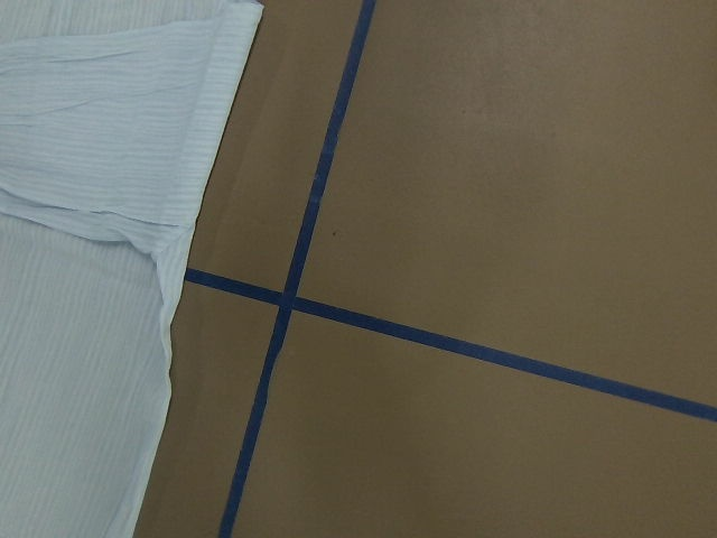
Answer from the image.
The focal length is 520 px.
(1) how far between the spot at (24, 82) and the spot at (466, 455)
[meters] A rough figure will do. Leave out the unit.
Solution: 0.44
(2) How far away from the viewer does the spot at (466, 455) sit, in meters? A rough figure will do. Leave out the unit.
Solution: 0.37
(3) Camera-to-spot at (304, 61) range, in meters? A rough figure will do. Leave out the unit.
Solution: 0.39
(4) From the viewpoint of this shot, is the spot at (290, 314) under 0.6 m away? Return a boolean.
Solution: true
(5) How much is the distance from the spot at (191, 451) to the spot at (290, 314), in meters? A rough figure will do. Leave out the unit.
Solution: 0.12
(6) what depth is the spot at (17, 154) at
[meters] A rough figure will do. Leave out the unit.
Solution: 0.40
